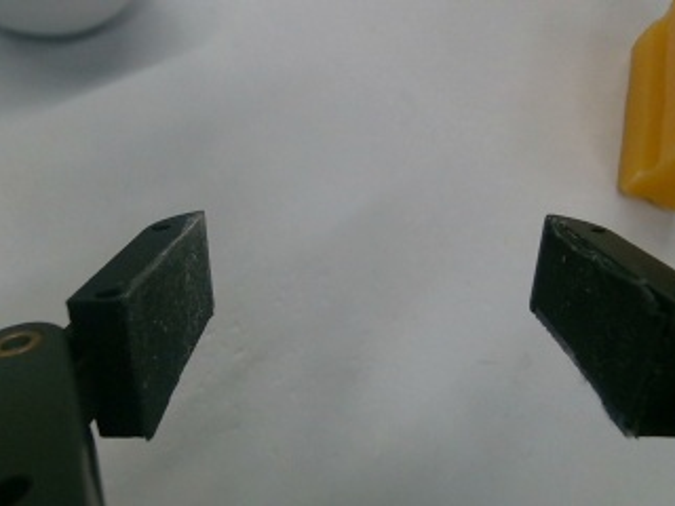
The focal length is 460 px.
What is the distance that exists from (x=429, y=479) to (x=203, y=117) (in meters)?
0.164

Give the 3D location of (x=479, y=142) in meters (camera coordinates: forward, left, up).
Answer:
(0.208, -0.065, 0.051)

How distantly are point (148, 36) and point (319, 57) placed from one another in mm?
77

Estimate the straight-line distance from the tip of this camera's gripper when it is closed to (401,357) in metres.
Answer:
0.072

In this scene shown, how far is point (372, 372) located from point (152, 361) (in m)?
0.095

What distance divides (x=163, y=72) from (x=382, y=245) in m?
0.122

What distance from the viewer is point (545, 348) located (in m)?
0.172

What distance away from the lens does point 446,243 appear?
185 mm

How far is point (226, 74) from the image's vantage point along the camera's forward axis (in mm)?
204

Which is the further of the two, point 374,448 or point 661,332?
point 374,448

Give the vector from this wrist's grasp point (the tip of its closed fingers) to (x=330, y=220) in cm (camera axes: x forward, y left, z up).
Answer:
(7.4, 0.9, 0.8)

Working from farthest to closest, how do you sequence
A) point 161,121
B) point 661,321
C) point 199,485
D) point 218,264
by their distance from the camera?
1. point 161,121
2. point 218,264
3. point 199,485
4. point 661,321

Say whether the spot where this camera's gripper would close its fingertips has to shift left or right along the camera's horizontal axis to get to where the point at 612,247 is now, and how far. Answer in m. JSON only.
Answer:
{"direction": "right", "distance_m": 0.047}

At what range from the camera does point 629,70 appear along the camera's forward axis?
0.242 metres

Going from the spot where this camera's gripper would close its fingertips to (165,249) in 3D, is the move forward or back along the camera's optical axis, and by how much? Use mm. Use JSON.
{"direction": "back", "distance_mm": 22}

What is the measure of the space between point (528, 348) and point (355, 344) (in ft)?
0.218

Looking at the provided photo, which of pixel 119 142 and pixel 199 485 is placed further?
pixel 119 142

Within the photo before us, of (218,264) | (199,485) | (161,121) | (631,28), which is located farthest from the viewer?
(631,28)

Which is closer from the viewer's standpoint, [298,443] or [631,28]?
[298,443]

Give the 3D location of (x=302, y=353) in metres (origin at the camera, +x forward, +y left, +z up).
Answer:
(0.159, 0.012, -0.035)

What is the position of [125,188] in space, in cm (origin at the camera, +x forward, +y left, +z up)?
(17.6, 8.1, 2.5)

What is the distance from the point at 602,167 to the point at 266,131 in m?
0.156

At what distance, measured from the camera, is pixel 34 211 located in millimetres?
167

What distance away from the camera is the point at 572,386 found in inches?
6.62

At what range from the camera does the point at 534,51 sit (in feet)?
0.779

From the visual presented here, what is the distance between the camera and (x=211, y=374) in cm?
15.3

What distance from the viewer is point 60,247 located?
0.536 ft
